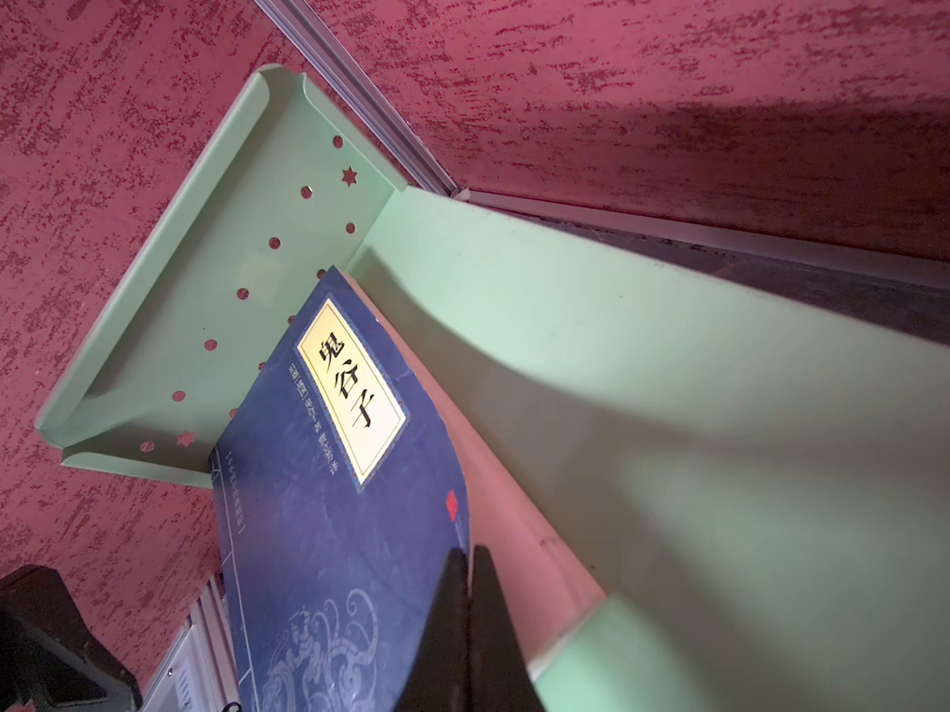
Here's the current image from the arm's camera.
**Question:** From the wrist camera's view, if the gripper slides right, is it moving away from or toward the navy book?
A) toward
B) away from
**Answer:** B) away from

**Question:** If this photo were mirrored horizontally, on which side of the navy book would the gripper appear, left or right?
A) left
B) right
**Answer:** A) left

